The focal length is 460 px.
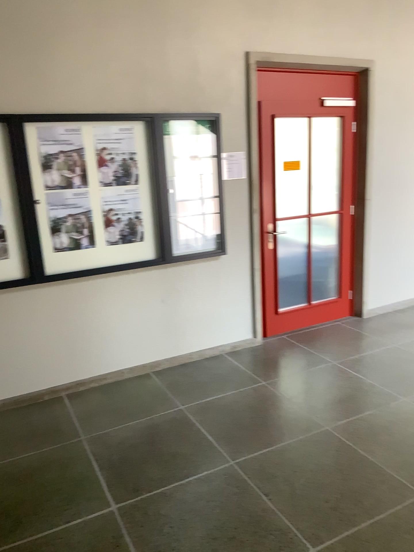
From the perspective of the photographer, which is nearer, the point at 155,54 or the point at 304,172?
the point at 155,54

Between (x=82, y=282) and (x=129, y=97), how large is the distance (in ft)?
4.55

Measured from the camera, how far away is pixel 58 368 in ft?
11.2

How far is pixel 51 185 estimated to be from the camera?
3.17 meters

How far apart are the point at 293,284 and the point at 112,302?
1.77 metres

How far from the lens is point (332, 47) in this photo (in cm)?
398

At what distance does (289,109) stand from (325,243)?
1.31 metres

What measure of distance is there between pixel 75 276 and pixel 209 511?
1876 mm

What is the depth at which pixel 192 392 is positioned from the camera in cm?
335

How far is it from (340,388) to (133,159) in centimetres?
225

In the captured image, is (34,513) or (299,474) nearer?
(34,513)

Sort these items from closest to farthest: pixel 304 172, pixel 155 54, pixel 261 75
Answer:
pixel 155 54 < pixel 261 75 < pixel 304 172

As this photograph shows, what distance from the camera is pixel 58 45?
3023 millimetres

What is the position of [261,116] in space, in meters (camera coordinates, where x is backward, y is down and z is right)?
(-3.88, -1.29, 0.46)

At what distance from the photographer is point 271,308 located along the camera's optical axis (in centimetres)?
428

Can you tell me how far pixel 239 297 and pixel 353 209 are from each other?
149cm

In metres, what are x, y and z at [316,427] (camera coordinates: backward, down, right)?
(-2.85, 0.97, 0.69)

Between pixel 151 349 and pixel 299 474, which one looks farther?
pixel 151 349

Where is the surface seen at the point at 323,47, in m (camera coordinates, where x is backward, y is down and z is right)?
(-3.94, -1.91, 1.01)

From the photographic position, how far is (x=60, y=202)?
3.22m

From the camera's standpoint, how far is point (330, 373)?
356 centimetres

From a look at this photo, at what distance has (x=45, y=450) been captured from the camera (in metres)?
2.73

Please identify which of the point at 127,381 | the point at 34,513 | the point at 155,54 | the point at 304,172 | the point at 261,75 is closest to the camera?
the point at 34,513
